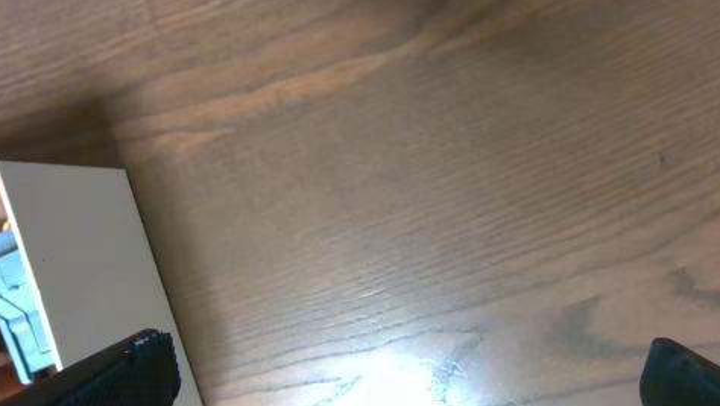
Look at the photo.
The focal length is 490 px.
Question: Roughly how far is pixel [29, 345] from pixel [508, 193] in the actual scene?
A) 483 mm B) 289 mm C) 173 mm
Answer: B) 289 mm

Question: Which is the more distant of pixel [669, 196] and pixel [196, 105]?
A) pixel [669, 196] B) pixel [196, 105]
Answer: B) pixel [196, 105]

Question: Pixel [508, 193] is how far from the camera?
A) 602 mm B) 308 mm C) 158 mm
Answer: B) 308 mm

Question: Compute the depth of pixel [29, 345] in camera coordinates.
A) 595 mm B) 287 mm
Answer: B) 287 mm

Question: Guess how far pixel [716, 70] is from the lens.
A) 286 mm B) 156 mm
Answer: A) 286 mm

Question: What's the range from the camera to pixel [406, 359]?
A) 950 mm B) 321 mm C) 552 mm
Answer: B) 321 mm

